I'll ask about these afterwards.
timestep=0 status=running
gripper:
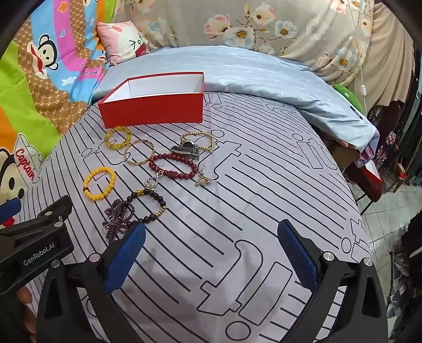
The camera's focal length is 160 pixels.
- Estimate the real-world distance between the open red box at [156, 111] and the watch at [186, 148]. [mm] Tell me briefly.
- That's roughly 117 mm.
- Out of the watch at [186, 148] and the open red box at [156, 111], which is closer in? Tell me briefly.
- The watch is closer to the camera.
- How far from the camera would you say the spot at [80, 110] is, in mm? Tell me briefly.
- It's roughly 368 mm from the lens.
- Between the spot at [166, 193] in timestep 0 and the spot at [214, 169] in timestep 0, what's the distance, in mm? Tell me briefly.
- I get 80 mm.
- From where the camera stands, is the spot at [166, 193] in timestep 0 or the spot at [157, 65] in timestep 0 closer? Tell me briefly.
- The nearer one is the spot at [166, 193] in timestep 0.
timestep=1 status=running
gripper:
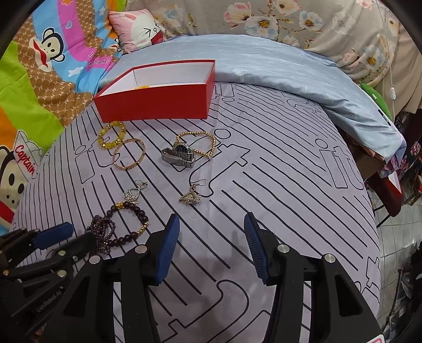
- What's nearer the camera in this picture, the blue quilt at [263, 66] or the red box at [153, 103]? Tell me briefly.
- Closer: the red box
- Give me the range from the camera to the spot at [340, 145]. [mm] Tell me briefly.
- 242 mm.
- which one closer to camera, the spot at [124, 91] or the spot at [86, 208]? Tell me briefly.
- The spot at [86, 208] is nearer the lens.
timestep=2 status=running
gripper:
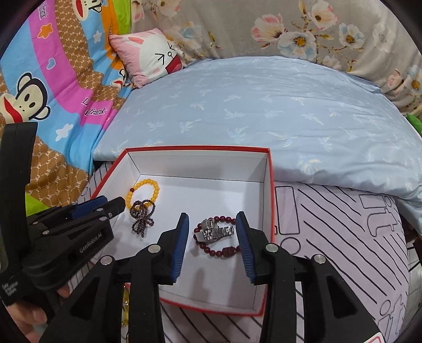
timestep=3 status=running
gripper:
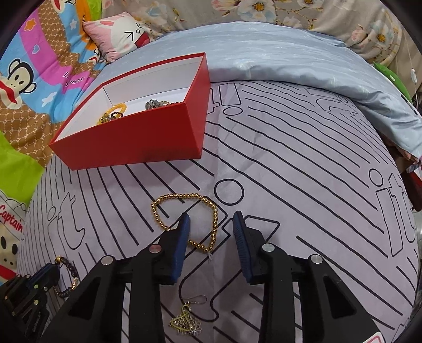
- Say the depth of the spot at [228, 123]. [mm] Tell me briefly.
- Its depth is about 190 mm.
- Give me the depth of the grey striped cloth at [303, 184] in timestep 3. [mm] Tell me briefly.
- It's about 131 mm away.
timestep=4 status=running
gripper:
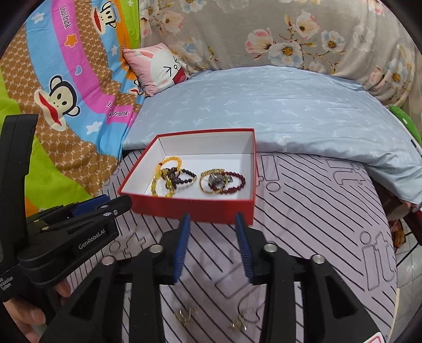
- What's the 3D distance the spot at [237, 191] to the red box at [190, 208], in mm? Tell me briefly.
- 99 mm or so.
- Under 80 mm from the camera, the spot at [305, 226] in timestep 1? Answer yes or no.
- No
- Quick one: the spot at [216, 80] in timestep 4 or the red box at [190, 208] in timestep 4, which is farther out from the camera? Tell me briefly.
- The more distant is the spot at [216, 80] in timestep 4.
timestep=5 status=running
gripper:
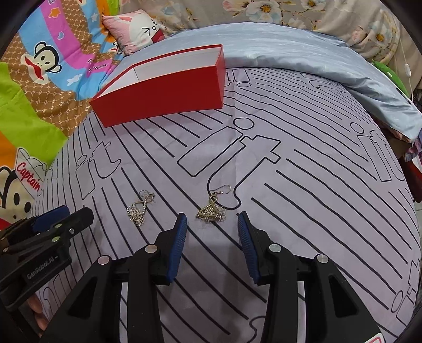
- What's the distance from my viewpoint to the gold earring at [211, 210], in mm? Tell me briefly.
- Looks like 137 mm.
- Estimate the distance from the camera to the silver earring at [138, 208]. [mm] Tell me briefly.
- The silver earring at [138, 208] sits about 148 mm away.
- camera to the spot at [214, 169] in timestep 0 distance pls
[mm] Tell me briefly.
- Maybe 244 mm.
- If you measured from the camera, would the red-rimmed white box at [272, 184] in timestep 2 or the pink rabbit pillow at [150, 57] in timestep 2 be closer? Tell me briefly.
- The red-rimmed white box, it seems.
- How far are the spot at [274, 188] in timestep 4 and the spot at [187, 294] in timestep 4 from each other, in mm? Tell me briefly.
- It's about 225 mm.
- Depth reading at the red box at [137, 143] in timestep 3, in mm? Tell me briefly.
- I'd say 147 mm.
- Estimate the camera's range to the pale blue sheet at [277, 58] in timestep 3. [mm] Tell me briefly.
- 249 mm or so.
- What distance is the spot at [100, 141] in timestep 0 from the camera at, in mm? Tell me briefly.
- 277 mm or so.
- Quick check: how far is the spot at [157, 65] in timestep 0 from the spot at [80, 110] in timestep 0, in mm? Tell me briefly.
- About 376 mm, straight-line.
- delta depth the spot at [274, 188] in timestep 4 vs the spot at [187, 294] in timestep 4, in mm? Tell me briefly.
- 101 mm farther.
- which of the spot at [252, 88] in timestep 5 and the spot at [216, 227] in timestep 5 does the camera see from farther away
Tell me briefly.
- The spot at [252, 88] in timestep 5 is further.
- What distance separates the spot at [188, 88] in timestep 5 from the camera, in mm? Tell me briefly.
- 192 mm.
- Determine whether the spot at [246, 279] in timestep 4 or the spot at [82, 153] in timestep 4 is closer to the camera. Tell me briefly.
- The spot at [246, 279] in timestep 4 sits closer.
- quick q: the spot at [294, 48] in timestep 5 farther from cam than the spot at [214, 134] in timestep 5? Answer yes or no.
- Yes
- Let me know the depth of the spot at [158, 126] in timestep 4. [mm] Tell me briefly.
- Roughly 468 mm.
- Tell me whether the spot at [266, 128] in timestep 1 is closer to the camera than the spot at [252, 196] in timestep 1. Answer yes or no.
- No
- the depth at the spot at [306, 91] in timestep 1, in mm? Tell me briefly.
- About 335 mm from the camera.
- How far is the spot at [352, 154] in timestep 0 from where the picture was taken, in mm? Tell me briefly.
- 518 mm or so.
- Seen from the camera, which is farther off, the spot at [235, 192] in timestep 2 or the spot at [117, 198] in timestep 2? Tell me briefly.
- My answer is the spot at [235, 192] in timestep 2.
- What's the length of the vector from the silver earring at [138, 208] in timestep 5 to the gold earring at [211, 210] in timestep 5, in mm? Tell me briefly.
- About 73 mm, straight-line.
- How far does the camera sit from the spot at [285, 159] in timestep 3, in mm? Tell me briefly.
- Its depth is about 149 mm.
